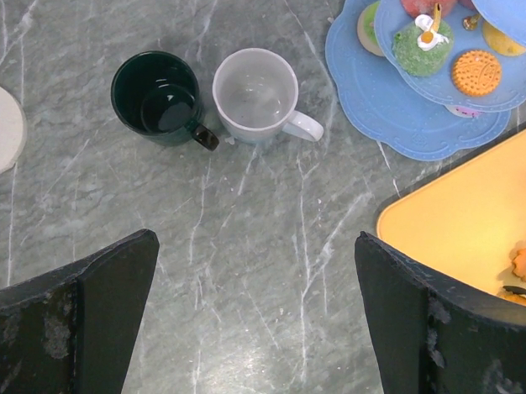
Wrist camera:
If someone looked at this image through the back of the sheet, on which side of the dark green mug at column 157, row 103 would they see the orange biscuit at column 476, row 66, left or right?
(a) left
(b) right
a
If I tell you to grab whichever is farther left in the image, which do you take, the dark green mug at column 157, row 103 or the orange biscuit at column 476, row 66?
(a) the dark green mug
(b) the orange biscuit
a
